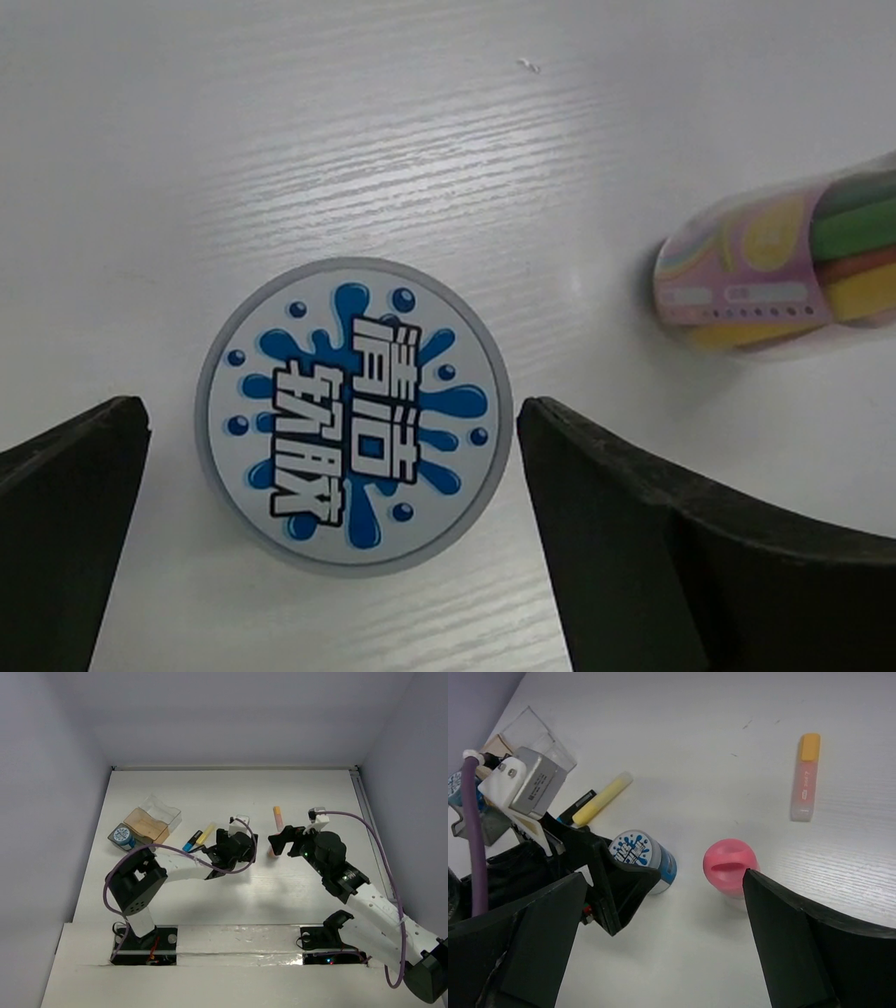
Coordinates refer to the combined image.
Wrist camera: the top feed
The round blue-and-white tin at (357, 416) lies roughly 0.7in from the fingertips.
